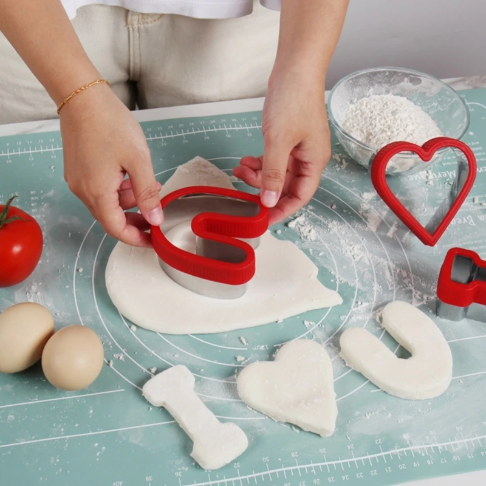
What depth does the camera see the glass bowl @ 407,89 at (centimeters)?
97.6 centimeters
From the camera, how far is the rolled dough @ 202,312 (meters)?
0.810 meters
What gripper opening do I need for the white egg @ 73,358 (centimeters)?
4.6 centimeters
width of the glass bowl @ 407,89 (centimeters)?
14.0 centimeters
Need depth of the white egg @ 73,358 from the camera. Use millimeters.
735 millimeters
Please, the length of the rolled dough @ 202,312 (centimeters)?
20.0 centimeters
